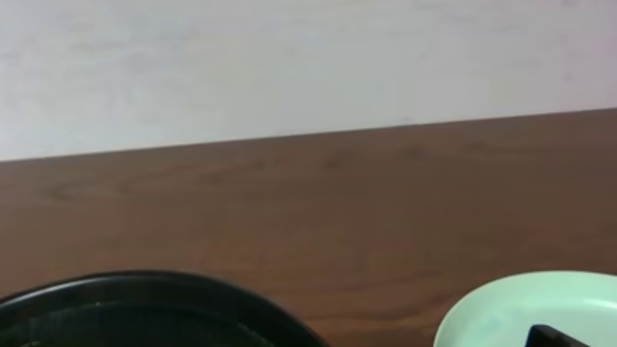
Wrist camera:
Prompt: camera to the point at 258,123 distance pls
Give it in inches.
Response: 24.2 inches

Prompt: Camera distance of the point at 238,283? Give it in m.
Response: 0.385 metres

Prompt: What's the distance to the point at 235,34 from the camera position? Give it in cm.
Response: 56.3 centimetres

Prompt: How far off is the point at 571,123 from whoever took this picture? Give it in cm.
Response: 61.9 centimetres

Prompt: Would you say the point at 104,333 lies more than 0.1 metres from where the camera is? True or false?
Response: true

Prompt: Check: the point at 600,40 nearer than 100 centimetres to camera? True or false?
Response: true

